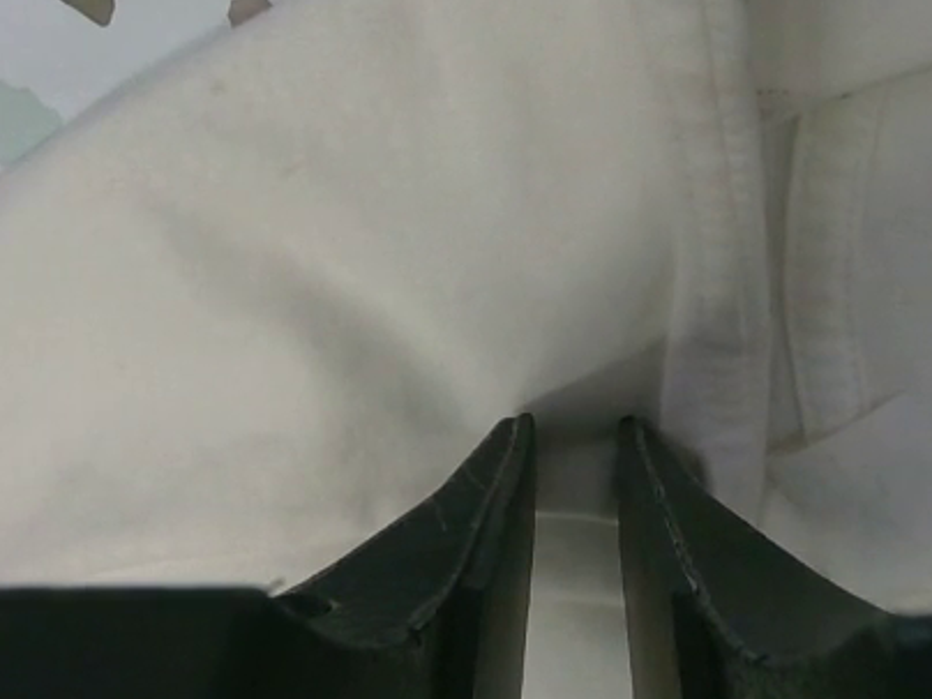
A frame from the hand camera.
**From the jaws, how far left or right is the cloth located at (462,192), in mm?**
left 17 millimeters

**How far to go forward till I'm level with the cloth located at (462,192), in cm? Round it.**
2 centimeters

